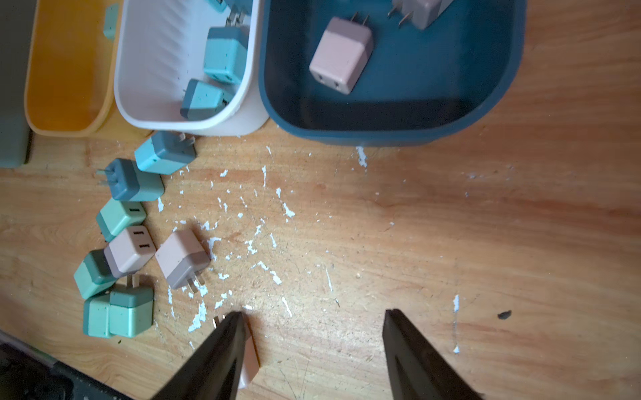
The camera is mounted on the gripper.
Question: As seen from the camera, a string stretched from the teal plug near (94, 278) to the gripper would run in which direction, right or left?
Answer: right

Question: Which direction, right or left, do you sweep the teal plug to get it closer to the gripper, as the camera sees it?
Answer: right

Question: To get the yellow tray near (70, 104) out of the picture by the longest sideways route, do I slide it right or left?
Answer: right

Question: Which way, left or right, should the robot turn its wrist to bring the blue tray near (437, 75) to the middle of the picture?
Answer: right

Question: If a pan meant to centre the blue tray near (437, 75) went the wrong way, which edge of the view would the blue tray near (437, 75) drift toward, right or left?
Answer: right

